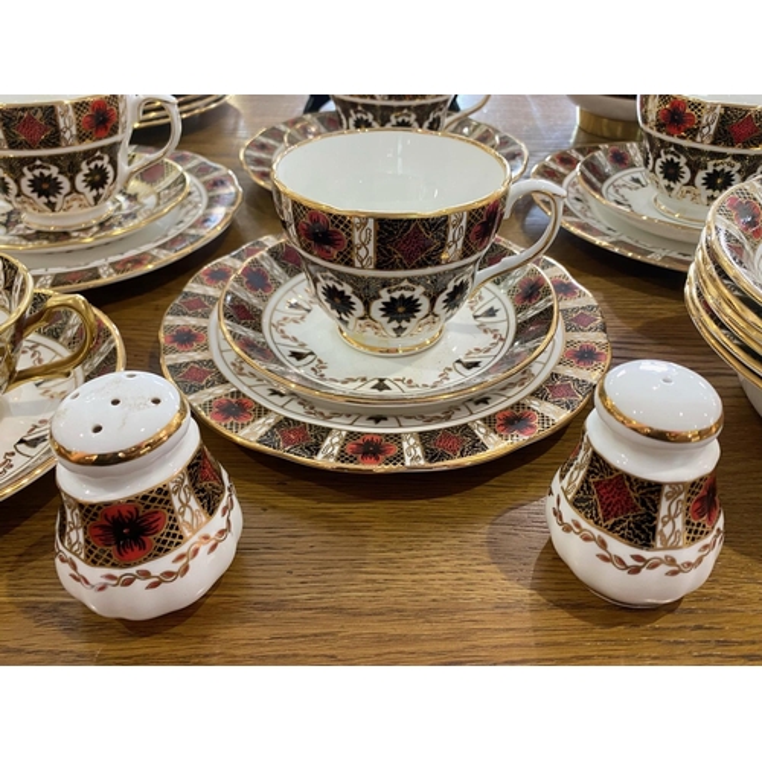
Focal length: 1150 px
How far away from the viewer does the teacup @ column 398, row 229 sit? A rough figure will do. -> around 0.40 m
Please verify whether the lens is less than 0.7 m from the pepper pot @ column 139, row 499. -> yep
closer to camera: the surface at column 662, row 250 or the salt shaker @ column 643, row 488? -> the salt shaker @ column 643, row 488
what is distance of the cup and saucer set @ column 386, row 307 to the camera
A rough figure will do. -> around 0.42 m
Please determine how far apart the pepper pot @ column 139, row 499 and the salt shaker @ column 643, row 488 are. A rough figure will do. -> around 0.15 m
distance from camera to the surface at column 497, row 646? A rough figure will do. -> around 0.35 m
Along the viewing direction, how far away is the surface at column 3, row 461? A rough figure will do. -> around 0.40 m
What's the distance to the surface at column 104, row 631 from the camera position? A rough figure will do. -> around 0.36 m
